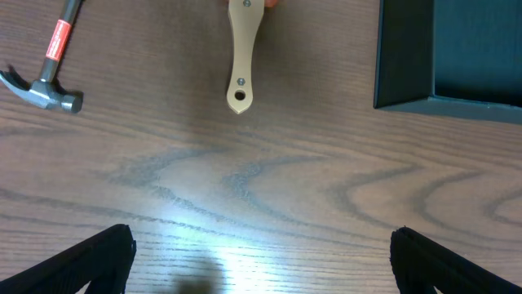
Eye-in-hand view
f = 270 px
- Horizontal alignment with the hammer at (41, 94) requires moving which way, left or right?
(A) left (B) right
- (A)
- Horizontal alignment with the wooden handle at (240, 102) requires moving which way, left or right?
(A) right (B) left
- (B)
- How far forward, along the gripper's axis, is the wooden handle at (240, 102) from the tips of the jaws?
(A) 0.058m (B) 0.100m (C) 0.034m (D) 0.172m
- (D)
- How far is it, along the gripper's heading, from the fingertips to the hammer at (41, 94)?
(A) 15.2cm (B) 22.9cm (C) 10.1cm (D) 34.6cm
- (A)
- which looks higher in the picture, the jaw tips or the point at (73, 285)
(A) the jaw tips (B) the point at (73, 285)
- (A)
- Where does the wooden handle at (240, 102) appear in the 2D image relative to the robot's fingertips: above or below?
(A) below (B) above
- (B)
